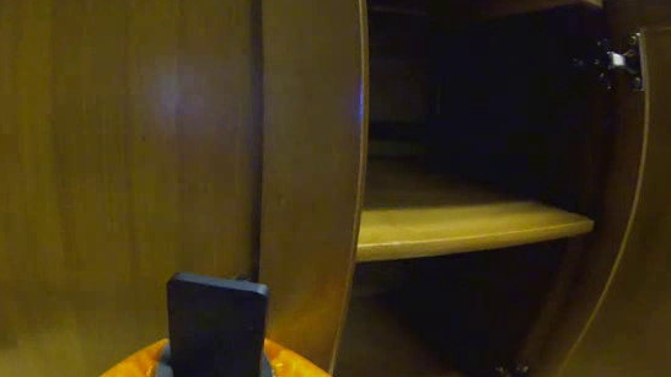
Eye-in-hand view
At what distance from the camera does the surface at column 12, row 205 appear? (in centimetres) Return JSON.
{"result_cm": 11.1}
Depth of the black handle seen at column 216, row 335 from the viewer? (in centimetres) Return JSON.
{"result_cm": 9.5}
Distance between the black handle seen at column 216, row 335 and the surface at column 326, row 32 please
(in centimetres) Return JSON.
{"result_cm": 9.8}
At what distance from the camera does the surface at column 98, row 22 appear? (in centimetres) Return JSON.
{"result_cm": 9.7}
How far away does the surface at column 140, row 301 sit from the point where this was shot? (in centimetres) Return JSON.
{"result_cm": 12.4}
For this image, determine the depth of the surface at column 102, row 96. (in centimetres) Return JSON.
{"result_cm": 10.4}
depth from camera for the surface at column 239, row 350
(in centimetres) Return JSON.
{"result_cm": 9.5}
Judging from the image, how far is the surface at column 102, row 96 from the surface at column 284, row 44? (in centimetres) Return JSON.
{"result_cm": 6.1}
